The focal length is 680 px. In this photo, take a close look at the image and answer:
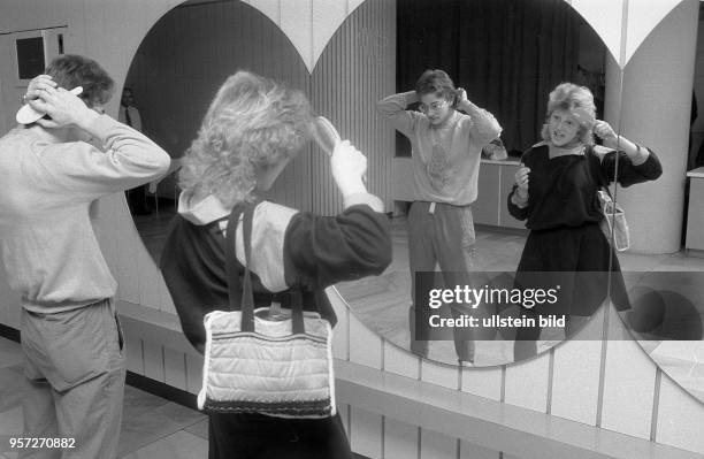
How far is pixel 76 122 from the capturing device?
6.59 ft

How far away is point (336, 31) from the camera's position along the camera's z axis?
100.0 inches

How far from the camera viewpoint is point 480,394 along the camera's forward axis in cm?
240

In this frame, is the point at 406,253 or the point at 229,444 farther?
the point at 406,253

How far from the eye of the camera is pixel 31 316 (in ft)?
6.99

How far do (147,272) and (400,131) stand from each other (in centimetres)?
176

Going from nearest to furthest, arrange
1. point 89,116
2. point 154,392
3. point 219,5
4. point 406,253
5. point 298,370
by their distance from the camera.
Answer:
point 298,370 → point 89,116 → point 406,253 → point 219,5 → point 154,392

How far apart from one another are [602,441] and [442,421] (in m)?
0.52

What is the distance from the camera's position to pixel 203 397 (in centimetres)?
146

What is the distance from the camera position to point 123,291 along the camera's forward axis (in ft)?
12.1

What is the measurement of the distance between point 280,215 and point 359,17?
1292mm

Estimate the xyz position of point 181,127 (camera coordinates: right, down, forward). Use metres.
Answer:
(-0.79, -0.47, 3.16)

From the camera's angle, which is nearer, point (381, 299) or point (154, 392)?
point (381, 299)

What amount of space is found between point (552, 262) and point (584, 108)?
47 cm

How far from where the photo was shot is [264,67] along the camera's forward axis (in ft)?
9.18

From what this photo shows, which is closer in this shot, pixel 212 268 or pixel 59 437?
pixel 212 268

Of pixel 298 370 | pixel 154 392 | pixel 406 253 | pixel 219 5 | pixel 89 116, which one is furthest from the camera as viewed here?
pixel 154 392

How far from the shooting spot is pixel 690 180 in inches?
73.4

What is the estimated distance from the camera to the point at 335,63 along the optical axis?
8.44 feet

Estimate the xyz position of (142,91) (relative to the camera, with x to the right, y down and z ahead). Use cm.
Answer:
(-102, -67, 333)

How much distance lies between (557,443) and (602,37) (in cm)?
121

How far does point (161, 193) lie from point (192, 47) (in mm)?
707

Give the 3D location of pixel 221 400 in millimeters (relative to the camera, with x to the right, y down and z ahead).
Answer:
(-276, 362, 1442)
